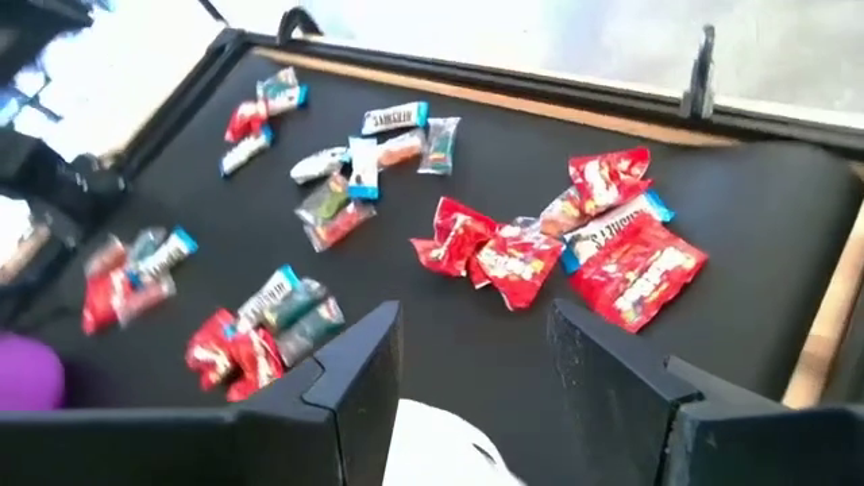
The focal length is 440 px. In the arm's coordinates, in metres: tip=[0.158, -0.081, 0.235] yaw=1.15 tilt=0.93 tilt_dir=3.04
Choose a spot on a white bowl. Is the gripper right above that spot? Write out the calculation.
White bowl: pixel (432, 452)
Going straight down, the gripper lands at: (589, 424)
Offset right in the image ~ -0.089 m
Offset up in the image ~ -0.021 m
Image right, in the arm's axes = (cos(yaw), sin(yaw)) = (cos(1.15), sin(1.15)) = (0.408, 0.913)
Image up, in the arm's axes = (-sin(yaw), cos(yaw)) = (-0.913, 0.408)
Move = offset right * image right + offset up * image up = -0.089 * (0.408, 0.913) + (-0.021) * (-0.913, 0.408) = (-0.017, -0.090) m
Target = tip + move = (0.158, -0.081) + (-0.017, -0.090) = (0.141, -0.171) m
Distance to move = sqrt((-0.017)**2 + (-0.090)**2) = 0.092 m
Lined up (within 0.02 m)? 0.092 >= 0.02, so no
